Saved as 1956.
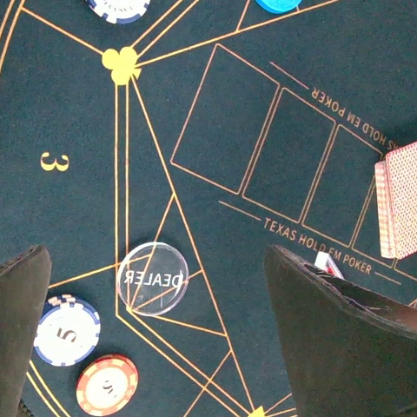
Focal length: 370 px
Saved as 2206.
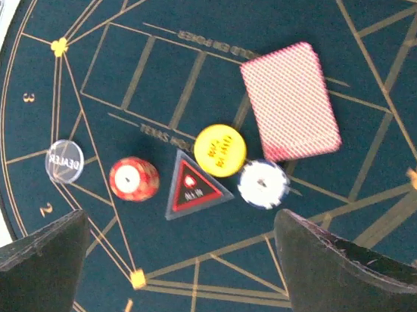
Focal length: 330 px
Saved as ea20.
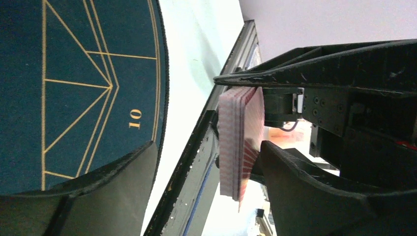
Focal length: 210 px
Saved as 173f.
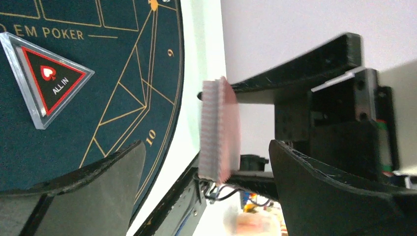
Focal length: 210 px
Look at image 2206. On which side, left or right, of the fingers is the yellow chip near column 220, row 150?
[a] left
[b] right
[b]
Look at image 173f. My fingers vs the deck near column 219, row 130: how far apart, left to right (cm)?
0.8 cm to the right.
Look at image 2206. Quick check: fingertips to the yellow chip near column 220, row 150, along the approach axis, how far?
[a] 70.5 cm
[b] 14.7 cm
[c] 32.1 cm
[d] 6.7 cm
[b]
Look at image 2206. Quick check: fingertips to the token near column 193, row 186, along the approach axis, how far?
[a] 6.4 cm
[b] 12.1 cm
[b]
